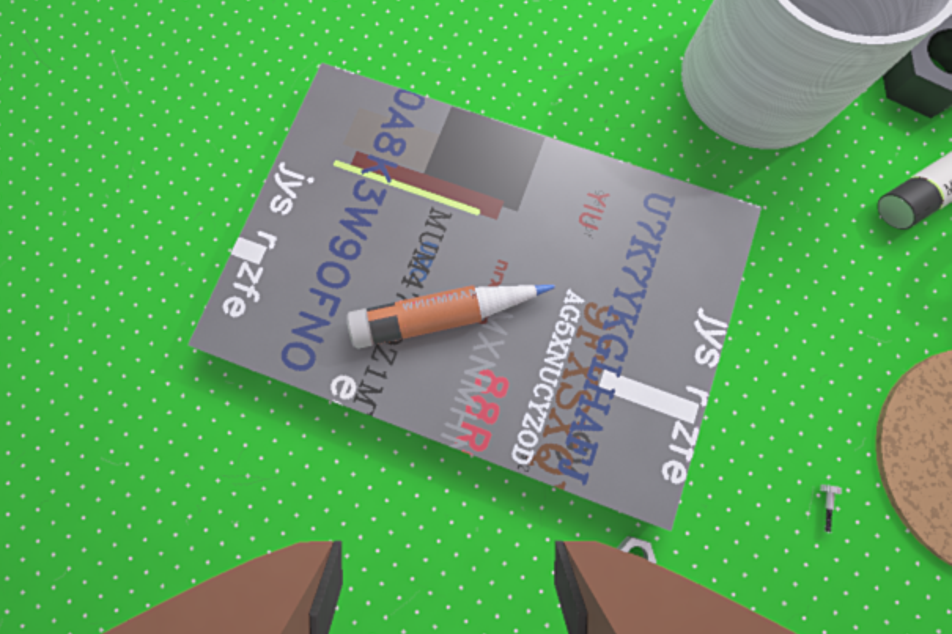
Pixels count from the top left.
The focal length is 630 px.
in-plane offset from the gripper's centerline to the nut at (x=921, y=77) - Right: 213 millimetres; up: 130 millimetres.
sideways alignment to the marker - Left: 6 millimetres.
tool tip to the book - 172 millimetres.
sideways and up-down TCP shift to the mug - Right: 132 millimetres; up: 127 millimetres.
